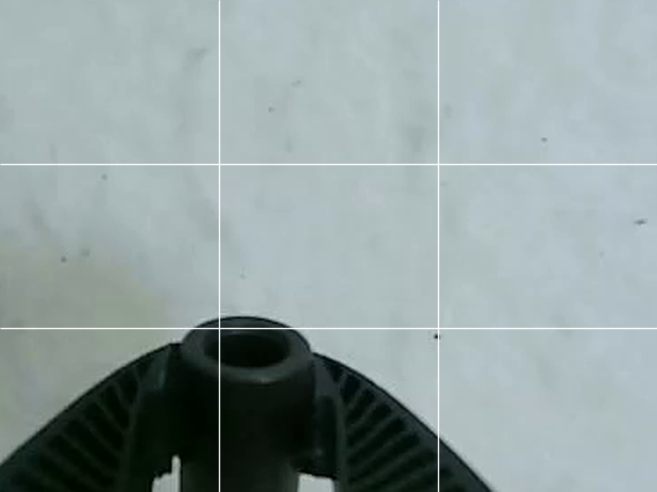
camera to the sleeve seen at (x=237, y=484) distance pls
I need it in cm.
11.9 cm
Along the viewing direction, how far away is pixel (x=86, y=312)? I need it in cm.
15.7 cm
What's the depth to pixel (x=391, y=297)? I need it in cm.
16.6 cm
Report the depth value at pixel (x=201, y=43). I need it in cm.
16.4 cm
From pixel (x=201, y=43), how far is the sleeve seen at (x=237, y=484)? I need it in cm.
9.0 cm
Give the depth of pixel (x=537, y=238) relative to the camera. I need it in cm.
17.2 cm
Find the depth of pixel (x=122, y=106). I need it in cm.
16.1 cm
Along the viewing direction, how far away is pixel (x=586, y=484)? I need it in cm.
17.5 cm
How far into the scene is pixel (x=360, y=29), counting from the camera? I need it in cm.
17.0 cm
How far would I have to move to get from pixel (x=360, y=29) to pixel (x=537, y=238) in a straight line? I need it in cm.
5.7 cm
